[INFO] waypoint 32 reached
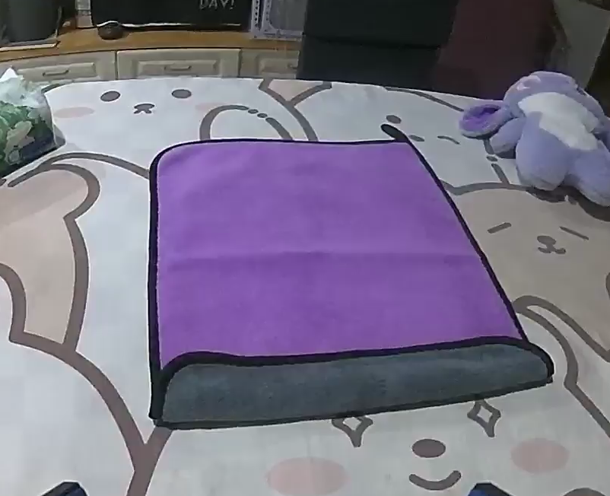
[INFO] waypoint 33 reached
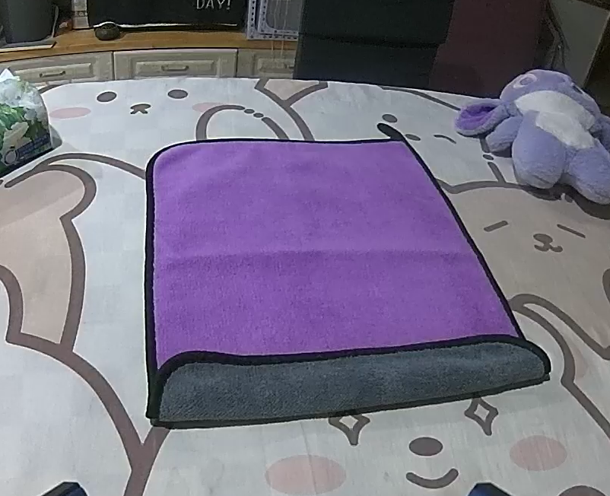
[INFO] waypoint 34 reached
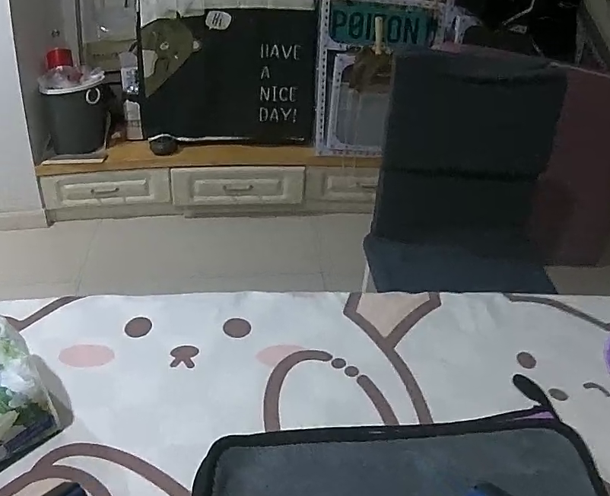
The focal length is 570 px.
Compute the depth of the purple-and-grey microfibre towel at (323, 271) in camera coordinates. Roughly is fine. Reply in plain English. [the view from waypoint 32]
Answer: Maybe 466 mm.
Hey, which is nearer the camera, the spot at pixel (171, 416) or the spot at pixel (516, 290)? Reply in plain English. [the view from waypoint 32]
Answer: It looks like the spot at pixel (171, 416) is nearer.
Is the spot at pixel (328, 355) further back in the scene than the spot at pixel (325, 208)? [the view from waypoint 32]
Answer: no
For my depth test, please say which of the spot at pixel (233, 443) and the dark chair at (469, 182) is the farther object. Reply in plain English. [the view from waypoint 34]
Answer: Looks like the dark chair at (469, 182).
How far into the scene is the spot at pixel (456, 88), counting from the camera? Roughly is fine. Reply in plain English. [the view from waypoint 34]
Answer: Maybe 1054 mm.
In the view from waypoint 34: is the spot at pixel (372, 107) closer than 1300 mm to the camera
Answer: no
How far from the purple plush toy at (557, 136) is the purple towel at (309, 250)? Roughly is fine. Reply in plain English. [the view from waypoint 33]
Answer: approx 349 mm
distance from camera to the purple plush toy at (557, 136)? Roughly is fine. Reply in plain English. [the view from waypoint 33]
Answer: Its depth is about 615 mm.
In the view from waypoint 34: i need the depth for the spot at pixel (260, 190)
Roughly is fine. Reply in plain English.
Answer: Estimated at 2077 mm.
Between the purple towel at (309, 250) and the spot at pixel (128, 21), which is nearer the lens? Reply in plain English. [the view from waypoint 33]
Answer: The purple towel at (309, 250), it seems.
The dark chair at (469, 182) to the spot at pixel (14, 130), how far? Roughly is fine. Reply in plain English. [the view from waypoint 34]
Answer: Estimated: 1562 mm.
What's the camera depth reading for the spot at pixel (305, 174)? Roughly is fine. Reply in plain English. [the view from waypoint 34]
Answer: Its depth is about 2060 mm.
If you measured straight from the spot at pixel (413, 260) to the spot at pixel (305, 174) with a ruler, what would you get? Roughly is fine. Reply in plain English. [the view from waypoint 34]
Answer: I'd say 964 mm.
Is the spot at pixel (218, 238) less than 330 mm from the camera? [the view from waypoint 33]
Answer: no
